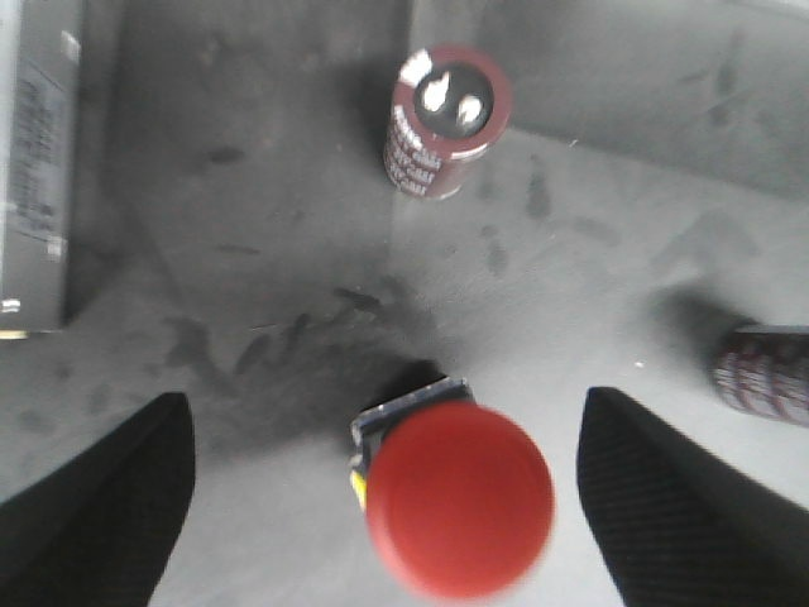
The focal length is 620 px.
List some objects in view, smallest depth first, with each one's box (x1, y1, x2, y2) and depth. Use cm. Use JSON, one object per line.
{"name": "red ball", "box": [367, 402, 554, 598], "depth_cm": 12.6}
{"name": "dark red can", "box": [384, 46, 512, 199], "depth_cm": 16.2}
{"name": "gray metal box", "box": [0, 0, 83, 338], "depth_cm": 18.8}

